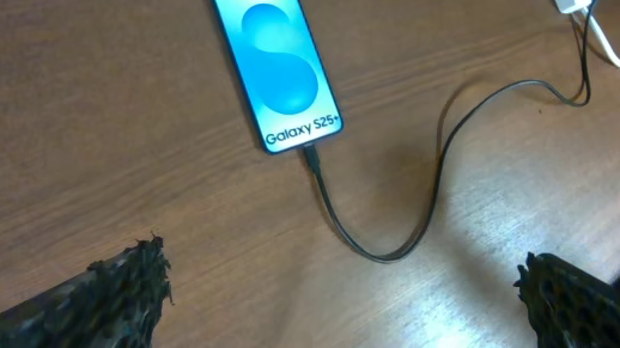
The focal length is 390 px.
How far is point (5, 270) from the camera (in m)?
0.26
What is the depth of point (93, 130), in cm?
28.8
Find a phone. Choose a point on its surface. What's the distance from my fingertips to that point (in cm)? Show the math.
Where the fingertips would meet: at (347, 271), depth ≈ 9.5 cm
Phone: at (285, 84), depth ≈ 34.3 cm
Ahead = object depth − fingertip depth = 34.3 − 9.5 = 24.8 cm
Right of the fingertips ≈ -5.7 cm
Down from the fingertips ≈ -7.8 cm
Distance = √(ahead² + right² + down²) = √(24.8² + (-5.7)² + (-7.8)²) = 26.6 cm
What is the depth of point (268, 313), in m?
0.31
